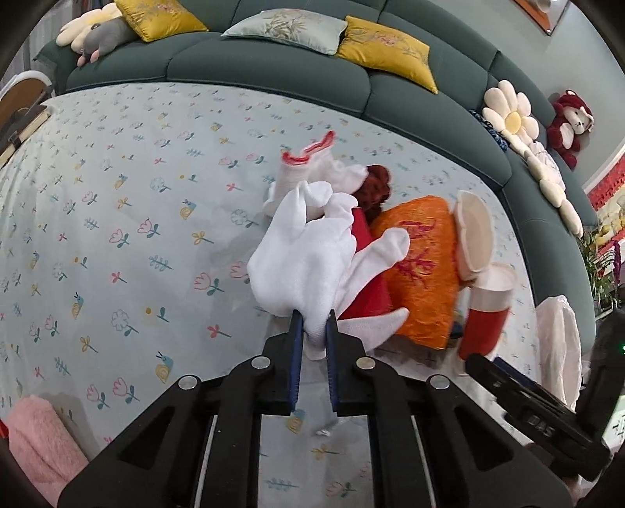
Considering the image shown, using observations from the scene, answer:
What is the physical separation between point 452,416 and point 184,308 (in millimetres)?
171

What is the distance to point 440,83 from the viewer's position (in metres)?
0.873

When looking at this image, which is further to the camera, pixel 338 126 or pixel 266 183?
pixel 338 126

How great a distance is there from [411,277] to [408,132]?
2.285ft

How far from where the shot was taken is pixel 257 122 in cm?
28.3

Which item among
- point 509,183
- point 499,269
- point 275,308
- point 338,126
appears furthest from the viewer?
point 509,183

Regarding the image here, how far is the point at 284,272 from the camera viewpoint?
12.3 centimetres

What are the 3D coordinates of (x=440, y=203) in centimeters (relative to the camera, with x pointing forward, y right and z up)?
(20.0, 11.9, 4.8)

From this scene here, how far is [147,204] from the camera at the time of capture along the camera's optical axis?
18.4cm

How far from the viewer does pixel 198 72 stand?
545 mm

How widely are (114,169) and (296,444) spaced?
318mm

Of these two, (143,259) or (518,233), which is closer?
(143,259)

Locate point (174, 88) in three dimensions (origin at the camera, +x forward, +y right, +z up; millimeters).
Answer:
(288, -238, 283)

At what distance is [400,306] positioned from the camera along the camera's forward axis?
17.2cm

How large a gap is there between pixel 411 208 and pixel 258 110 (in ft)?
0.839

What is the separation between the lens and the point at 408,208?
211mm

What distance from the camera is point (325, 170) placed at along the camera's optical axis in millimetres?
170
